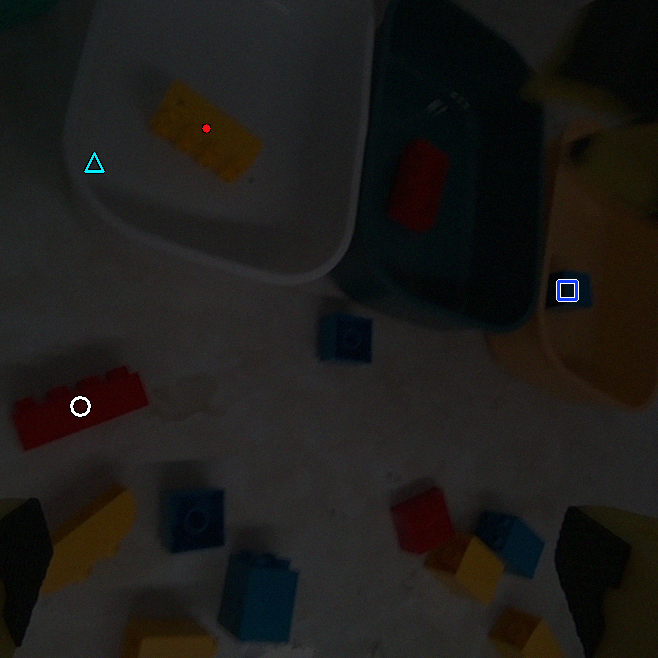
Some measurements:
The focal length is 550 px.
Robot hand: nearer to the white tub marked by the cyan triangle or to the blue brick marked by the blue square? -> the white tub
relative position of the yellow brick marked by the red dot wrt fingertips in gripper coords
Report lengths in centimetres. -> left by 5.8 centimeters, then up by 3.9 centimeters, then forward by 27.2 centimeters
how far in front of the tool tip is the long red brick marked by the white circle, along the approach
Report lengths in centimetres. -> about 15.3 centimeters
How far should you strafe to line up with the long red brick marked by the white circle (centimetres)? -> left by 10.9 centimeters
